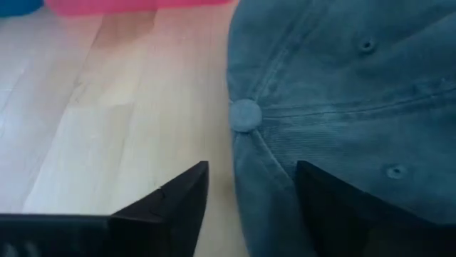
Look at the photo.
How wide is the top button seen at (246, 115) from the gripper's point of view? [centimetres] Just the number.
1.6

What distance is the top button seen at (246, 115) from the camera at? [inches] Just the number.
4.6

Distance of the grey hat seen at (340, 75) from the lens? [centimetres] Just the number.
12.5

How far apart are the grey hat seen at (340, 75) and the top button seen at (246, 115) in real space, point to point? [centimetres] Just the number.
5.7

